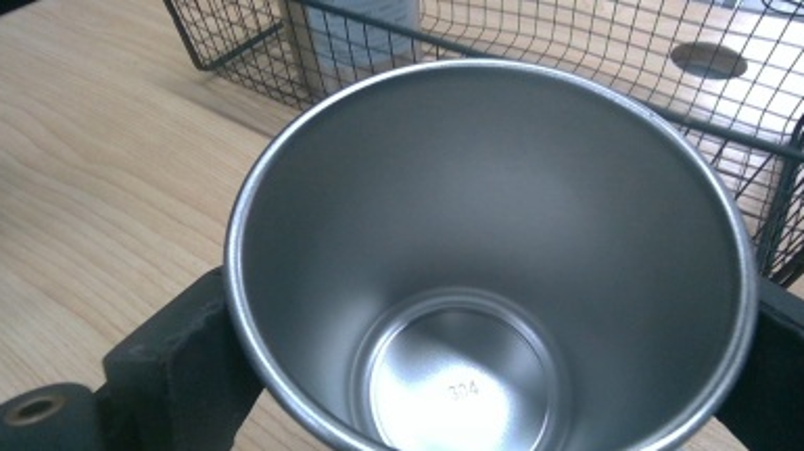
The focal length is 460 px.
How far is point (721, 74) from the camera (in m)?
0.308
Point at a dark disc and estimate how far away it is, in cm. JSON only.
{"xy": [708, 59], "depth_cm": 31.9}
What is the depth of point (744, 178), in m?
0.241
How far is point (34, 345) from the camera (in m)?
0.203
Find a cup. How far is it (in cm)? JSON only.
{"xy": [493, 259], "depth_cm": 12.5}
